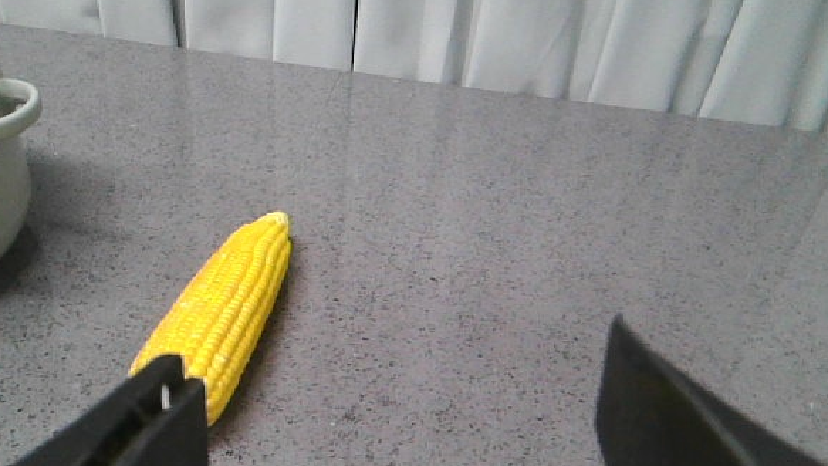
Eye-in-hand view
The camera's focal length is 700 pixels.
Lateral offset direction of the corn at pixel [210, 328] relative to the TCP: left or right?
The lateral correction needed for the corn at pixel [210, 328] is to the left.
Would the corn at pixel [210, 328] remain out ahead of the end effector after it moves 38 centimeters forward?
nope
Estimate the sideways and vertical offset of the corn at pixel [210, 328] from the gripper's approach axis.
Aligning the claw with the corn at pixel [210, 328] in the gripper frame takes 9.3 centimeters left and 11.3 centimeters down.
